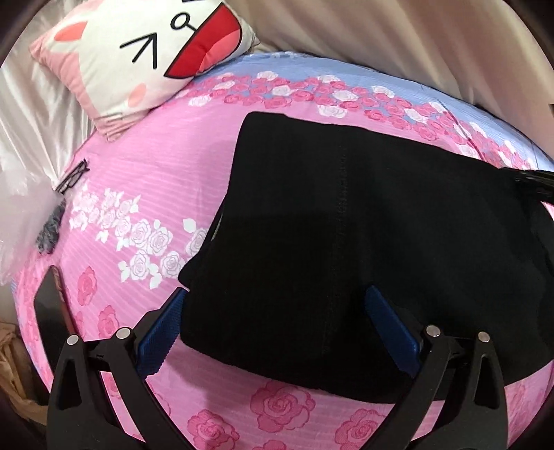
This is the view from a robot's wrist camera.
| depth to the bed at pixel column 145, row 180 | 195 mm |
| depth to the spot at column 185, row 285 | 134 mm |
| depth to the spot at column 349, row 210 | 127 mm |
